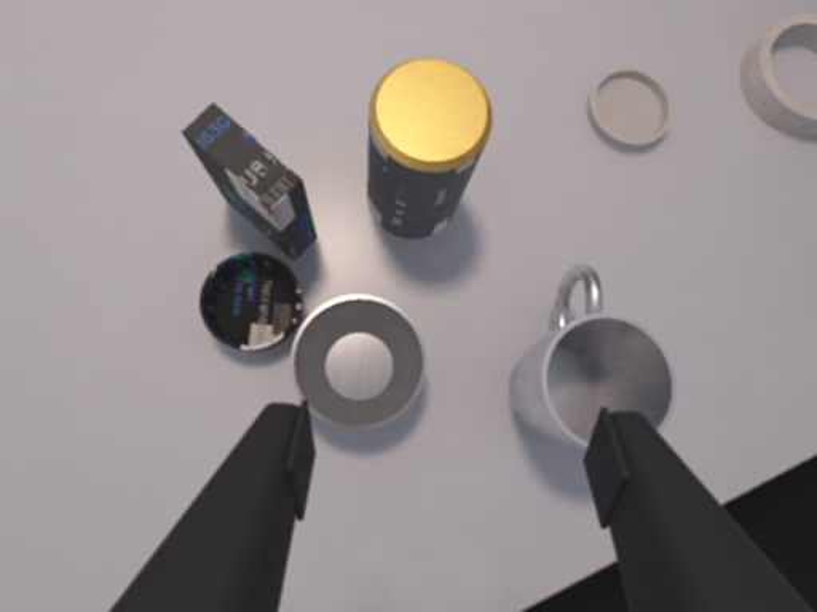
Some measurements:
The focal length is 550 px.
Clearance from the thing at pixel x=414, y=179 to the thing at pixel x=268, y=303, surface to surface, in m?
0.07 m

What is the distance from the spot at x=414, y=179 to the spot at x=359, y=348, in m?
0.13 m

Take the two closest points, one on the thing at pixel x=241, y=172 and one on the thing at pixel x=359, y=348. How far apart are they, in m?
0.05 m

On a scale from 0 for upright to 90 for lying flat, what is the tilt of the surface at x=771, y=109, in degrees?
0°

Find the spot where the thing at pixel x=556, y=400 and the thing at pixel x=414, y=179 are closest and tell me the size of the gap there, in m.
0.08 m

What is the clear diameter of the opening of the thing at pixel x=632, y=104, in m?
0.06 m

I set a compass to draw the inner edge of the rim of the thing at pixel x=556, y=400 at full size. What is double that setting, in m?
0.07 m

